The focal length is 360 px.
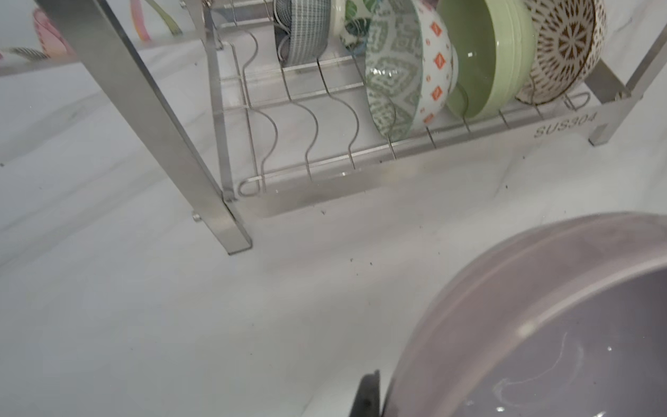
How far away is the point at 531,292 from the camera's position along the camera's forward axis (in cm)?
5.8

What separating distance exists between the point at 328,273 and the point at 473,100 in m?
0.193

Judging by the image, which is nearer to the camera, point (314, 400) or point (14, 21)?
point (314, 400)

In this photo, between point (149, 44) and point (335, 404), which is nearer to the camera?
point (335, 404)

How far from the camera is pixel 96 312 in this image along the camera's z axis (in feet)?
1.058

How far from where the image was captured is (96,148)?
40.7 centimetres

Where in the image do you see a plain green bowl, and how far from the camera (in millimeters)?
(489, 45), 259 millimeters

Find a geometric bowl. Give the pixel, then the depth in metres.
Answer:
(407, 66), 0.344 metres

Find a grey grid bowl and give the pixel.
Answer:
(301,16)

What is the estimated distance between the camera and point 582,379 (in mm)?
113

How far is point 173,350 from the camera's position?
30.0 centimetres

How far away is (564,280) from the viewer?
0.181 feet

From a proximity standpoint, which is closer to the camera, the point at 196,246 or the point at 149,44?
the point at 196,246

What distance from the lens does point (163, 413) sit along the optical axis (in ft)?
0.920

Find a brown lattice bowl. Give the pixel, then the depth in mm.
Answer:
(560, 35), 288 mm

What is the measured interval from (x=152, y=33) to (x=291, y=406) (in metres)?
0.480

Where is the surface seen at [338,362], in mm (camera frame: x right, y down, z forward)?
(6, 109, 279)

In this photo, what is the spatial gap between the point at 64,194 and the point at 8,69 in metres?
0.250

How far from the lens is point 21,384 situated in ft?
0.994

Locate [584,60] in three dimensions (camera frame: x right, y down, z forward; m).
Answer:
(0.211, -0.116, 0.265)

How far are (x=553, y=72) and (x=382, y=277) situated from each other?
0.237 m
